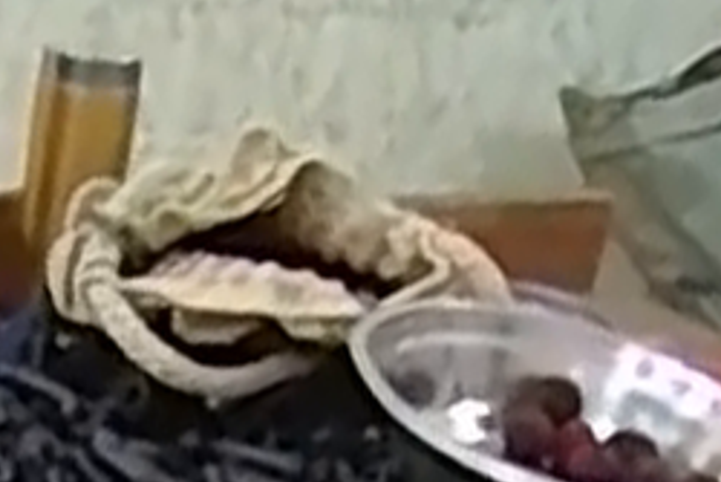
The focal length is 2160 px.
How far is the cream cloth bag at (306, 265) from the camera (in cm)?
119.1
